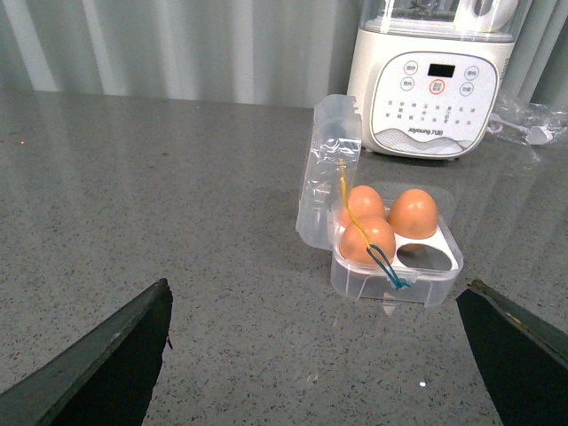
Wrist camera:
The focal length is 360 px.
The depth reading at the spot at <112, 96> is 77.1 centimeters.
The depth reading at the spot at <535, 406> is 7.6 centimeters.
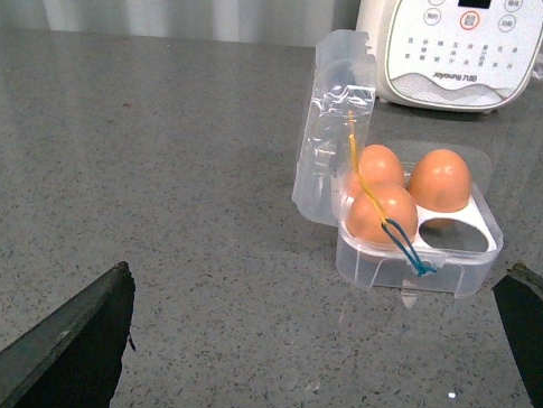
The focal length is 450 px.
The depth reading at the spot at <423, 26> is 45.8 centimeters.
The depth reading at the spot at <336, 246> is 32.2 centimeters.
